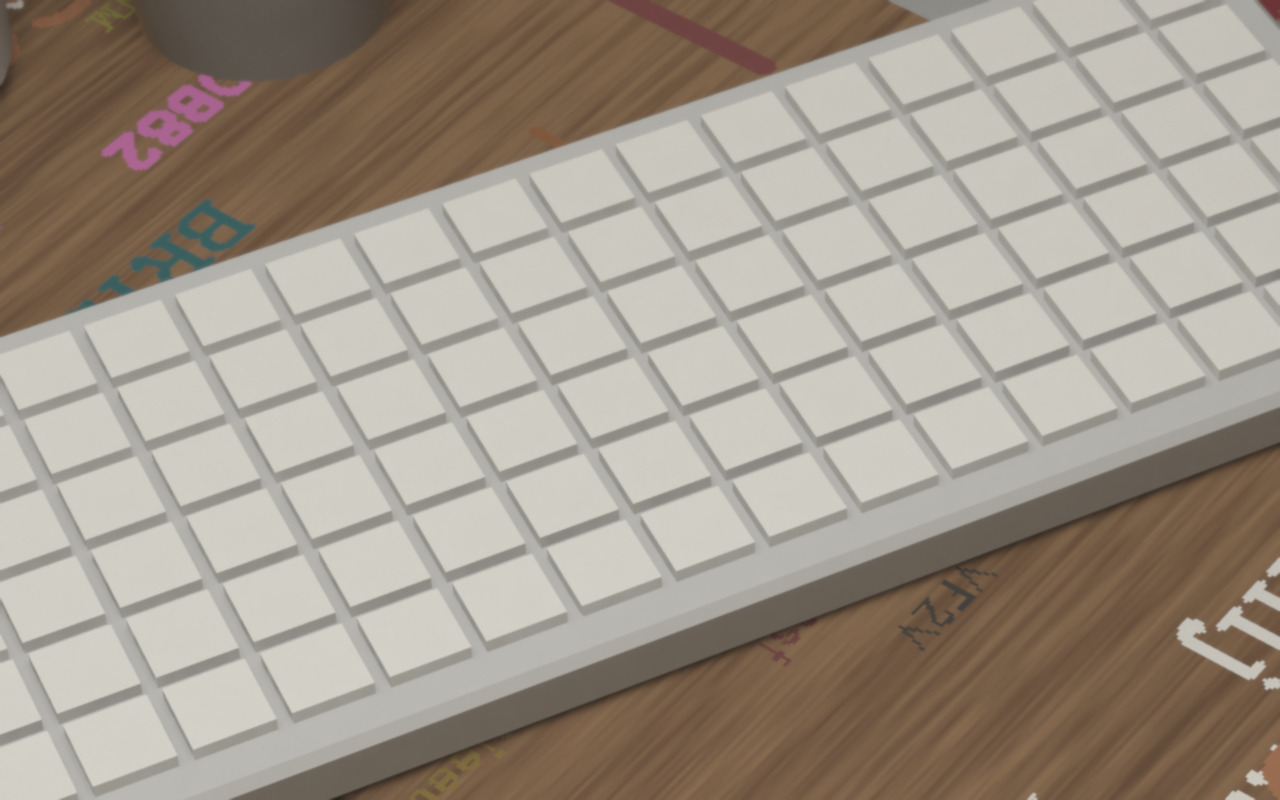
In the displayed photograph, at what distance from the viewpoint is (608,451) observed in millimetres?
861

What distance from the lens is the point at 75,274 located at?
92.6cm

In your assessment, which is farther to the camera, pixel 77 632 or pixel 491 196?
pixel 491 196

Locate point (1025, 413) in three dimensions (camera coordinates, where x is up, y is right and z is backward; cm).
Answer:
(-0.3, 7.3, -86.3)

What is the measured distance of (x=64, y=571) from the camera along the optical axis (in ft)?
2.773

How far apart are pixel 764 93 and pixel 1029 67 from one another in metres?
0.054

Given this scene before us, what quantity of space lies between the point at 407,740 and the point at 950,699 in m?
0.100

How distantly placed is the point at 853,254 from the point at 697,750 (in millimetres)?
117

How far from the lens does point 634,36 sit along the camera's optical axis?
0.970 metres

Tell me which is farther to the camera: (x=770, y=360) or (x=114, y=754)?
(x=770, y=360)

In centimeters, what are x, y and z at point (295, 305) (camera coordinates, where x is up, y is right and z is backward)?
(1.8, -6.7, -89.2)

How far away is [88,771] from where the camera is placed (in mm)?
811

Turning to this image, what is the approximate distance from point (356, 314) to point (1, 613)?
3.79 inches

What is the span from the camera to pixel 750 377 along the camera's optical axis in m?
0.873

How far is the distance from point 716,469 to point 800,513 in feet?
0.071

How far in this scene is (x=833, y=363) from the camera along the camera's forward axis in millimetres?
879

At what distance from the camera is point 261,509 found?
2.802ft

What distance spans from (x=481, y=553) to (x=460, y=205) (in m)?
0.095

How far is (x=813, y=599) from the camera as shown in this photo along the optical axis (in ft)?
2.775

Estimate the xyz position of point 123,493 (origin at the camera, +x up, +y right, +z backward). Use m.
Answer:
(-0.018, -0.097, -0.859)
